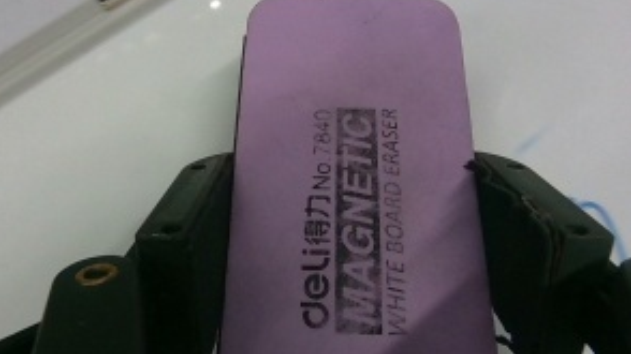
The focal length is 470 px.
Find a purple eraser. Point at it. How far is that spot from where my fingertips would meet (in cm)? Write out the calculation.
Where the fingertips would meet: at (346, 205), depth ≈ 11.4 cm
Purple eraser: at (359, 346), depth ≈ 7.7 cm
Forward = object depth − fingertip depth = 7.7 − 11.4 = -3.7 cm
Right of the fingertips ≈ -0.1 cm
Down from the fingertips ≈ 2.1 cm
Distance = √(forward² + right² + down²) = √((-3.7)² + (-0.1)² + 2.1²) = 4.3 cm
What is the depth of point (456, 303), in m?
0.079
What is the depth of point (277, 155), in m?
0.089
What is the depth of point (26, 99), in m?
0.144
